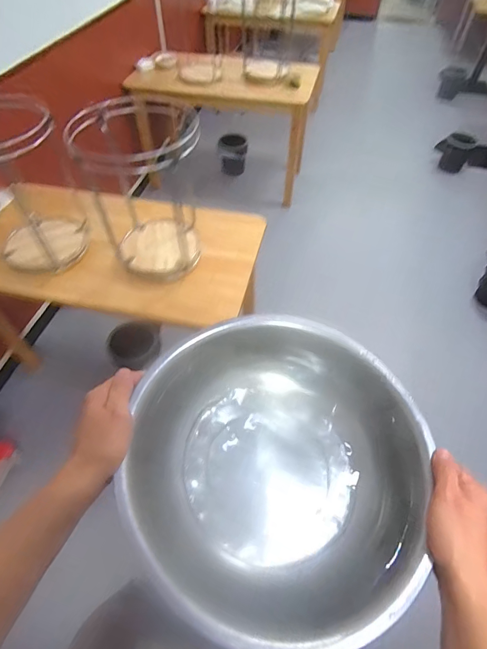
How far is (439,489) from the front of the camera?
40.2 cm

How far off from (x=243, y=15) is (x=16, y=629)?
8.639 feet

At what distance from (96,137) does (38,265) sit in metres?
0.492

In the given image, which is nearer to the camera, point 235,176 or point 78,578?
point 78,578

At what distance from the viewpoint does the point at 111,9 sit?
201.6 centimetres

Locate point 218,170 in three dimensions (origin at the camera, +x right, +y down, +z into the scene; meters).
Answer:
(-0.183, -1.153, 2.729)

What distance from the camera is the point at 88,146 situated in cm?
108.0

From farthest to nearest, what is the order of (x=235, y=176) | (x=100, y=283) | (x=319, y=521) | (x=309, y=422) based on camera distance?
(x=235, y=176), (x=100, y=283), (x=309, y=422), (x=319, y=521)

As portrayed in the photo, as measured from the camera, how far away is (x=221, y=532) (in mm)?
457

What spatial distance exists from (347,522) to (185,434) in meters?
0.237

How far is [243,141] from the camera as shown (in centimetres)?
260.5

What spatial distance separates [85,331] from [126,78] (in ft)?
5.156

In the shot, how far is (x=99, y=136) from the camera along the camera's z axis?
1091 millimetres

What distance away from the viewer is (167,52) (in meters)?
2.262

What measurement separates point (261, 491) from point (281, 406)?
0.120m

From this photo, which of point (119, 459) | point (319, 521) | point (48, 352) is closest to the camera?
point (119, 459)

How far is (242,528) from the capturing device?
46.6 centimetres

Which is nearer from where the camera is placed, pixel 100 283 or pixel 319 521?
pixel 319 521

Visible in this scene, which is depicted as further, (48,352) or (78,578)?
(48,352)

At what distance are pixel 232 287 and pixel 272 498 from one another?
2.726ft

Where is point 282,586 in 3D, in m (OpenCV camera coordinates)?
(0.045, 0.307, 0.427)

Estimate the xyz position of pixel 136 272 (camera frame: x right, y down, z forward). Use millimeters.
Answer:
(-366, -178, 1250)

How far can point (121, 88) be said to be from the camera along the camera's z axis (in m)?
2.224
